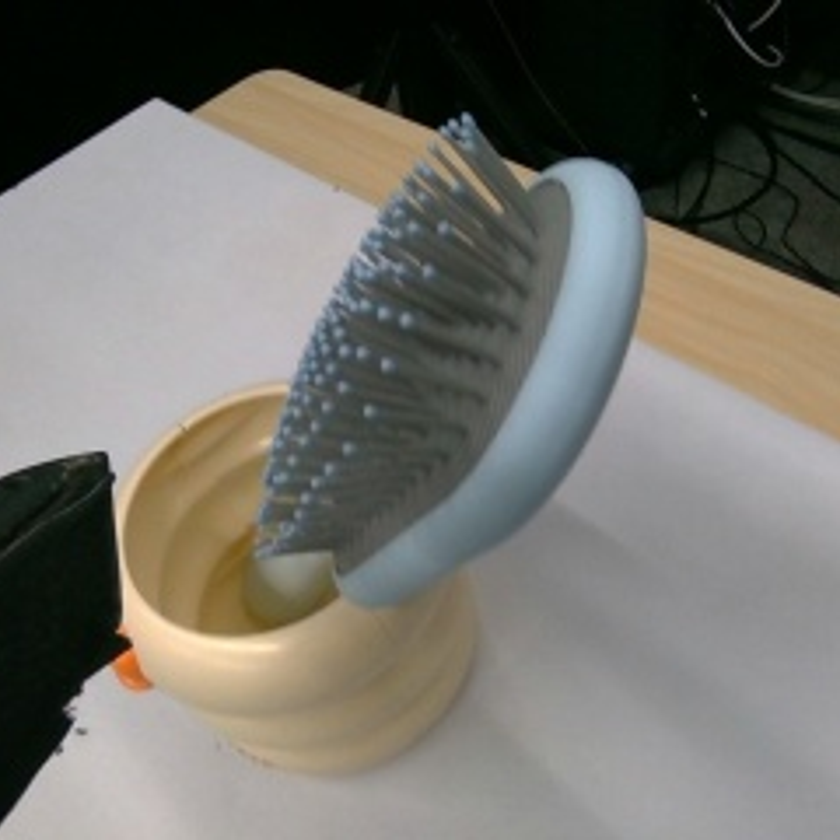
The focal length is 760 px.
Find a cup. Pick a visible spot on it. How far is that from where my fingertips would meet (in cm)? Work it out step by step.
Where the fingertips would meet: pixel (472, 464), depth ≈ 11.2 cm
Cup: pixel (323, 691), depth ≈ 19.5 cm
Ahead = object depth − fingertip depth = 19.5 − 11.2 = 8.3 cm
Right of the fingertips ≈ -3.1 cm
Down from the fingertips ≈ 6.3 cm
Distance = √(ahead² + right² + down²) = √(8.3² + (-3.1)² + 6.3²) = 10.9 cm
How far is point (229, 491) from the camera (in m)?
0.254
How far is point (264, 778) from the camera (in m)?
0.261
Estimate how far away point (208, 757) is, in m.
0.268
